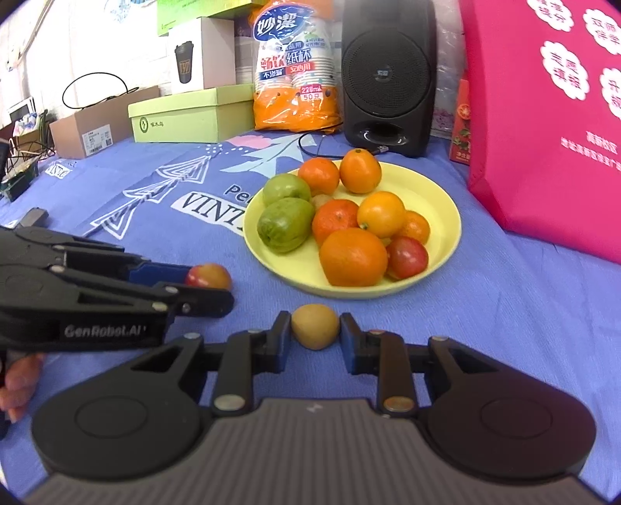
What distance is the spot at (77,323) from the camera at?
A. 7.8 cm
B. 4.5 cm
A

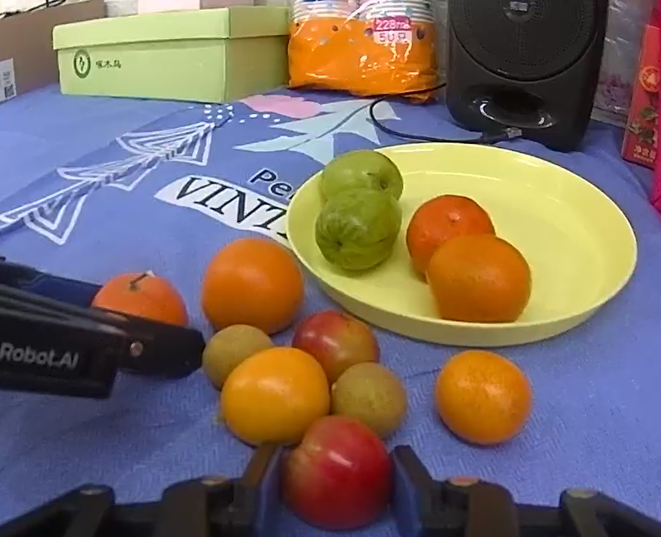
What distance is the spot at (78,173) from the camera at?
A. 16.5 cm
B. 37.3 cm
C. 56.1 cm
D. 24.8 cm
B

